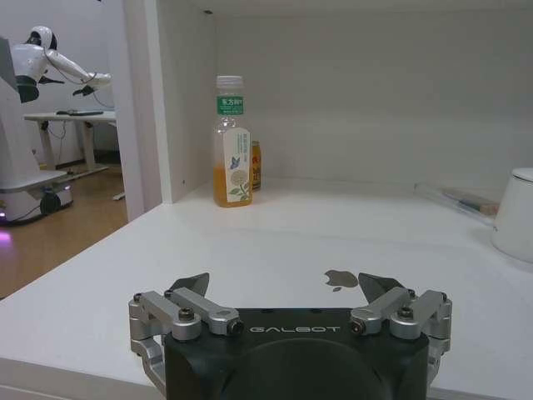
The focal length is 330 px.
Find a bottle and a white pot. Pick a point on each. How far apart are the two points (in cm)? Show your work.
Bottle: pixel (231, 141), depth ≈ 50.4 cm
White pot: pixel (513, 224), depth ≈ 37.9 cm
Difference in the image plane ≈ 36.3 cm
Depth difference = 50.4 − 37.9 = 12.5 cm
Straight-line distance = √(difference in the image plane² + depth difference²) = √(36.3² + 12.5²) = 38.4 cm
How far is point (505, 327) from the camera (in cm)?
26.1
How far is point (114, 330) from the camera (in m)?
0.254
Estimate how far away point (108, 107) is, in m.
3.593
